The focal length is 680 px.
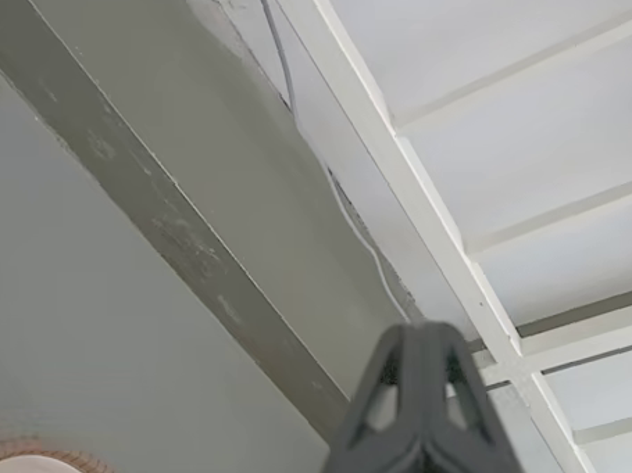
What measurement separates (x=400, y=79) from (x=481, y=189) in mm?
217

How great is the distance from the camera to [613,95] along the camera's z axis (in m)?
0.948

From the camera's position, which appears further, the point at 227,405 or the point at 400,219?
the point at 400,219

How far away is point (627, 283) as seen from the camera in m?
1.104

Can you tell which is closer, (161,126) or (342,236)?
(161,126)

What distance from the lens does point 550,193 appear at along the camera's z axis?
104.9 cm

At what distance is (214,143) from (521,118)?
46.5 centimetres

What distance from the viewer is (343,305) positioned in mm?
924

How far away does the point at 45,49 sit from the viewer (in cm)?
66.1

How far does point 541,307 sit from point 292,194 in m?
0.533

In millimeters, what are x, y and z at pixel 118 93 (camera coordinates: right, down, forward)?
(-188, -137, 695)

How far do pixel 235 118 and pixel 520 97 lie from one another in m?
0.413

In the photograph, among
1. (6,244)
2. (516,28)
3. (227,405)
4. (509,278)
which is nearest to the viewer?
(6,244)

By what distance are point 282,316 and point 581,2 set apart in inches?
22.52

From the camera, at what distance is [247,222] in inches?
31.39

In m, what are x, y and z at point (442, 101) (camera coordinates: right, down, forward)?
(0.142, -0.150, 0.761)

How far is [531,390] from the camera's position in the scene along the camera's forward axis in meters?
0.940

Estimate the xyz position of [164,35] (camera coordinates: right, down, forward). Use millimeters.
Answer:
(-166, -224, 805)

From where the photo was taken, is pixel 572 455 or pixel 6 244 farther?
pixel 572 455

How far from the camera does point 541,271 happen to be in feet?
3.704

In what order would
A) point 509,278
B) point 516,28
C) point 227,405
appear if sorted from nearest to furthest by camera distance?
1. point 227,405
2. point 516,28
3. point 509,278

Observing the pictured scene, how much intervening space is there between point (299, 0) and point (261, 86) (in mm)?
247

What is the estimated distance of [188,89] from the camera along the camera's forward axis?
798 millimetres
